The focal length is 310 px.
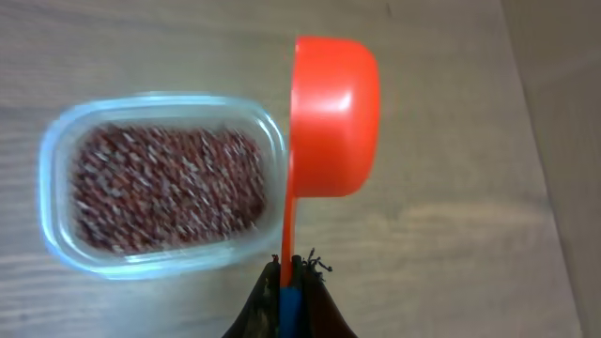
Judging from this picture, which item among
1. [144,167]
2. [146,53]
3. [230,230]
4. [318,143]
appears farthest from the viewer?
[146,53]

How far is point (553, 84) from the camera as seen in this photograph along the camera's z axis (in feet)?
1.34

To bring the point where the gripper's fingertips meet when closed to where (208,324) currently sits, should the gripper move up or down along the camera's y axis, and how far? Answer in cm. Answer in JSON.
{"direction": "down", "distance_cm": 9.9}

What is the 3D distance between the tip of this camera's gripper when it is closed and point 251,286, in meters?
0.20

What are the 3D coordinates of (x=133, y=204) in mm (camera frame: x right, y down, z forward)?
(-116, 26, 213)

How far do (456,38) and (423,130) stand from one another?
0.507 feet

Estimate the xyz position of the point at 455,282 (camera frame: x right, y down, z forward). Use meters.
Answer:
(0.178, 0.129, 0.342)

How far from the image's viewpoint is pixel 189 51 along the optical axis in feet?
0.97

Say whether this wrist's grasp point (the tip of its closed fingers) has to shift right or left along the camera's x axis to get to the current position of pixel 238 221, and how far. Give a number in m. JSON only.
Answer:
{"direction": "left", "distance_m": 0.048}

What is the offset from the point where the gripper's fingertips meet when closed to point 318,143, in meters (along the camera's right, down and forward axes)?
(0.007, -0.042, 0.001)

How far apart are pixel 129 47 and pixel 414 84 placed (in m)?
0.32

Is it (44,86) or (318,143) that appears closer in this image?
(318,143)

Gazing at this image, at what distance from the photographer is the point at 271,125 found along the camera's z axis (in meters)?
0.23

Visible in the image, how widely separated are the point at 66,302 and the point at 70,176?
0.355 feet

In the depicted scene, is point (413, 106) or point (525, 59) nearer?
point (413, 106)

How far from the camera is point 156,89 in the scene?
0.922ft

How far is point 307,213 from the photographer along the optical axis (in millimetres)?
303

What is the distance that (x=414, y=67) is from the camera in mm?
381

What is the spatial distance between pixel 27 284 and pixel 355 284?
27.4 cm

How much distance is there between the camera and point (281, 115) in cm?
31.3

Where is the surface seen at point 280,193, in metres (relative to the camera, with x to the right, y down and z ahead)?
(-0.015, 0.022, 0.259)

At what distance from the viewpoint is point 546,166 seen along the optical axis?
41.6 cm

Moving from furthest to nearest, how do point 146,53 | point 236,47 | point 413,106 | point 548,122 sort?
point 548,122, point 413,106, point 236,47, point 146,53

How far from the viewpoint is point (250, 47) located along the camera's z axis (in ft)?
1.04

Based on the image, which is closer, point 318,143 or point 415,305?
point 318,143

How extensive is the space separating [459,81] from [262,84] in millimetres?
265

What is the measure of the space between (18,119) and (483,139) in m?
0.49
